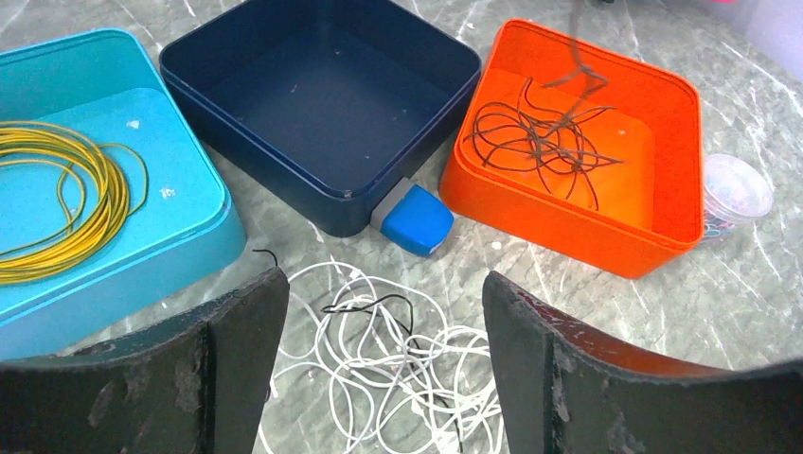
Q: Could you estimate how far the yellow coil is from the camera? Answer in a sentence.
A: Along the camera's viewing axis, the yellow coil is 28.9cm out.
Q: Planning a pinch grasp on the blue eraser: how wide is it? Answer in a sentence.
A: The blue eraser has a width of 5.2cm.
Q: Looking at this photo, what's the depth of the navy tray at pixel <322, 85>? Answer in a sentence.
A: Judging by eye, the navy tray at pixel <322, 85> is 36.9cm from the camera.
